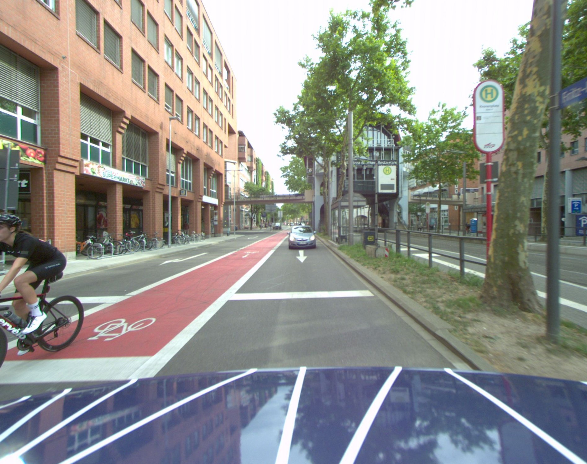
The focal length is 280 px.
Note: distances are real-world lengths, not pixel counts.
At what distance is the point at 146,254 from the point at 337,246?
10404mm

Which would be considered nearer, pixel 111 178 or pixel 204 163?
pixel 111 178

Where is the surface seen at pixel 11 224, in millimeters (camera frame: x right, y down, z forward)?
(-12833, -348, 13354)

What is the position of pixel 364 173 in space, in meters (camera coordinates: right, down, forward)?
(9.69, -7.89, 37.48)

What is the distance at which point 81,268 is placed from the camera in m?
10.9

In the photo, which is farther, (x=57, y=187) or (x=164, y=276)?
(x=57, y=187)

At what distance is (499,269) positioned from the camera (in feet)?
13.7

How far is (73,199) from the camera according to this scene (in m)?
12.0

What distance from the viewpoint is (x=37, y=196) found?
35.5 ft

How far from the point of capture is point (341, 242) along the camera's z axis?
1814 centimetres

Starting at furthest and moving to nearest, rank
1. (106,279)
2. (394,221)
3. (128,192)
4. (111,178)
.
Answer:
(394,221), (128,192), (111,178), (106,279)

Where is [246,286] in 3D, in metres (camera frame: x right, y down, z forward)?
(-1.27, 1.48, 7.75)

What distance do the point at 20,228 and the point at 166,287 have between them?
1161 cm

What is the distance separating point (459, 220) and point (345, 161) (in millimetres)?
39392

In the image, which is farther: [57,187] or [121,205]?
[121,205]

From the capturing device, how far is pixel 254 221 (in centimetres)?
7572

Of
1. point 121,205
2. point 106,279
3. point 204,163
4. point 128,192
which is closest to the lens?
point 106,279

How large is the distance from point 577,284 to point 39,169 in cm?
1769

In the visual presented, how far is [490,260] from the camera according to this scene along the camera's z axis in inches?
173

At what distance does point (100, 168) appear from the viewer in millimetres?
13605

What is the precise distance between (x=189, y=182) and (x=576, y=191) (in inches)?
1466

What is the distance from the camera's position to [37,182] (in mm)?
10815

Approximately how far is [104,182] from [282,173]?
51.1 m
